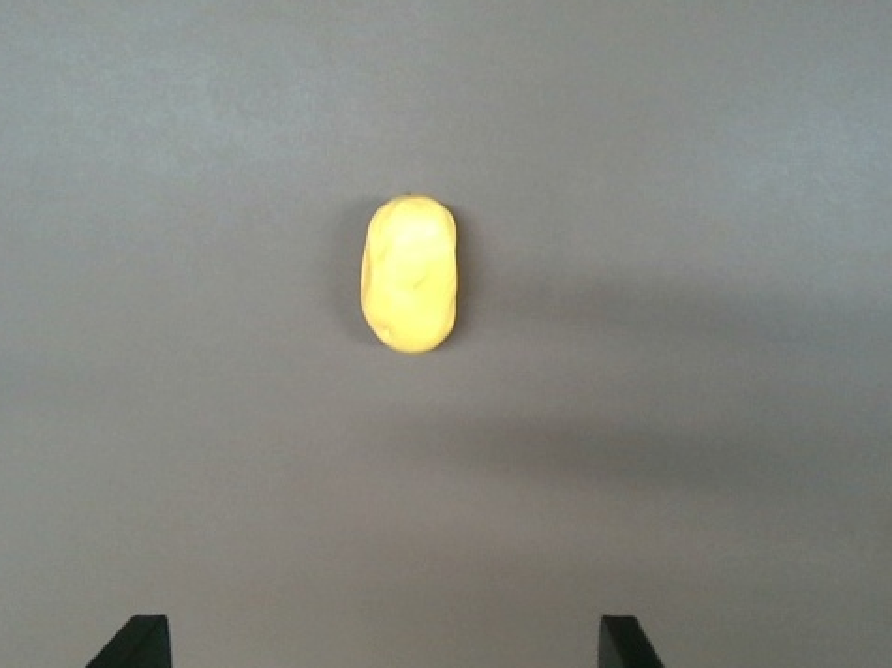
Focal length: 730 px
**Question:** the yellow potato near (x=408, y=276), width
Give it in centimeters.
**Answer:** About 5.5 cm.

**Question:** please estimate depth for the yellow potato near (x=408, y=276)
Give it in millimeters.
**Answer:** About 405 mm.

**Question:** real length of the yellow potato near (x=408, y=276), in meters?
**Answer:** About 0.091 m.

